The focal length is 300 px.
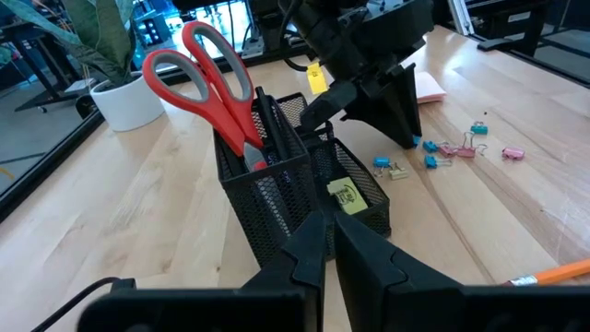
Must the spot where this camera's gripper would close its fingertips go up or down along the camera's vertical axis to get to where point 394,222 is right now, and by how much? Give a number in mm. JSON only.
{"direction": "down", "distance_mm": 26}

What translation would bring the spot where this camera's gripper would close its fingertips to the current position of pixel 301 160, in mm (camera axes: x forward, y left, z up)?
(66, 8, 24)

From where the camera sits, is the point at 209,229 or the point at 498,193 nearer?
the point at 498,193

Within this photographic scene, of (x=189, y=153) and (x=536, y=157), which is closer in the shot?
(x=536, y=157)

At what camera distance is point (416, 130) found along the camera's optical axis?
315mm

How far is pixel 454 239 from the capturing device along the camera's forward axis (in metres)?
0.224

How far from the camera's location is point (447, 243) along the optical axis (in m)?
0.223

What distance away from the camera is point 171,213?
0.317 metres

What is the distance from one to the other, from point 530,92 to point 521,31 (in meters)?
0.433

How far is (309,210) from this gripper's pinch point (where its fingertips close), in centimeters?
8.7

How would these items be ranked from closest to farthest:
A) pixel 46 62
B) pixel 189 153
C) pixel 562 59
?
1. pixel 189 153
2. pixel 562 59
3. pixel 46 62

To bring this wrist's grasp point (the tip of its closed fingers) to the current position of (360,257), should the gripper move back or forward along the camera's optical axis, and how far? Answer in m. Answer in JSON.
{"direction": "back", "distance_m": 0.038}

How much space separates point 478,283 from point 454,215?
0.200ft

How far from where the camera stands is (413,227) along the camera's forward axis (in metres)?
0.241

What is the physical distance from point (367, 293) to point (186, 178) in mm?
334

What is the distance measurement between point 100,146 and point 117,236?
0.262m

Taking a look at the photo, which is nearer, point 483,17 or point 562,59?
point 483,17

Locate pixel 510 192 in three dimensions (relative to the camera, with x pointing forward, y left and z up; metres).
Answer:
(0.248, -0.178, -0.020)

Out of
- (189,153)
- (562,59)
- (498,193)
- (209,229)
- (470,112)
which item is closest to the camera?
(498,193)

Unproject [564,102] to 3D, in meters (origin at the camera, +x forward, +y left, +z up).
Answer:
(0.333, -0.301, 0.074)

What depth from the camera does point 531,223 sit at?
0.726ft

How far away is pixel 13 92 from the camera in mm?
4859

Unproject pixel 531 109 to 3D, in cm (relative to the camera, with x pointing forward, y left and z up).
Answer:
(33.6, -26.6, 6.8)

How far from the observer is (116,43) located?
46.5 centimetres

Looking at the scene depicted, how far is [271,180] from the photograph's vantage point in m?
0.177

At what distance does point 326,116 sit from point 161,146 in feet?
0.957

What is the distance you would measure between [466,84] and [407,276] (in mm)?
435
